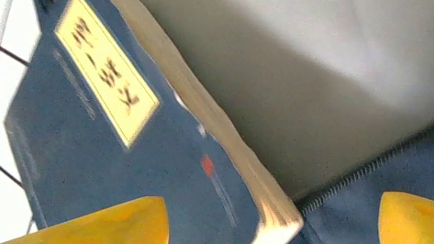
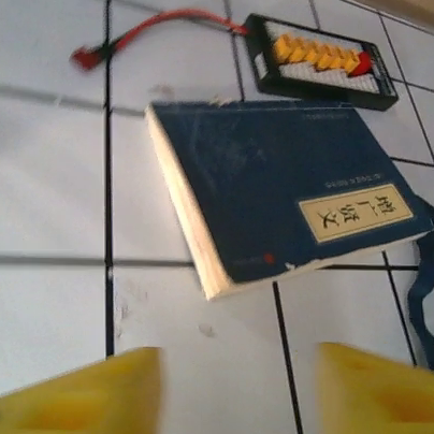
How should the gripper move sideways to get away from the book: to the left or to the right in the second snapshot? left
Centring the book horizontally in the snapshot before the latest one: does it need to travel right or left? right
